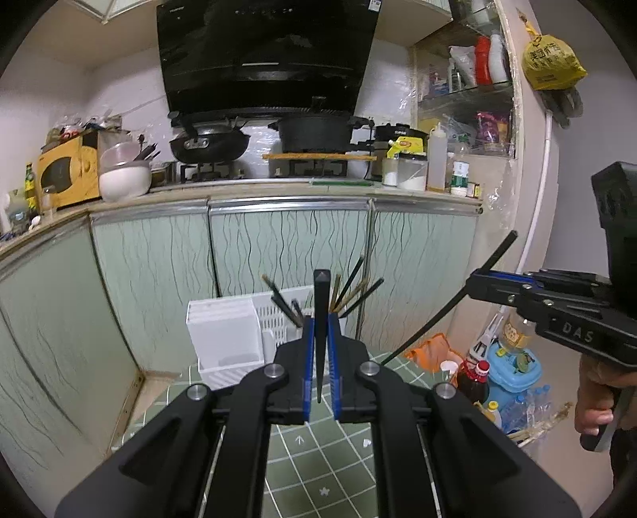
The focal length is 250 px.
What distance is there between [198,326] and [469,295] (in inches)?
12.87

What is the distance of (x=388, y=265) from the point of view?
73.7 cm

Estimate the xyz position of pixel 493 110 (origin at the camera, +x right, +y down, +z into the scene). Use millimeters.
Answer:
(692, -603, 634)

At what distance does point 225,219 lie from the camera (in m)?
0.619

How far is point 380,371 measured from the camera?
7.7cm

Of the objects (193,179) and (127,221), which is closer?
(127,221)

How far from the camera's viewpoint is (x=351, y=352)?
0.300 feet

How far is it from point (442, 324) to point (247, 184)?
0.903 meters

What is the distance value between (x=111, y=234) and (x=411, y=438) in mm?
851

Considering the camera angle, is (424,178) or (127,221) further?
(424,178)

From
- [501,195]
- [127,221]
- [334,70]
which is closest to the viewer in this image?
[127,221]

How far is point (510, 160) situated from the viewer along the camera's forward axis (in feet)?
1.776

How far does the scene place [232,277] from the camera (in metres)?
0.686

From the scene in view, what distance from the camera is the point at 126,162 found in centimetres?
49.7

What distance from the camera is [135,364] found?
756 mm

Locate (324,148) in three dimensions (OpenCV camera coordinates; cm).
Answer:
(2.1, -40.9, 79.8)

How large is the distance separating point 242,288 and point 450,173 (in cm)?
82.6
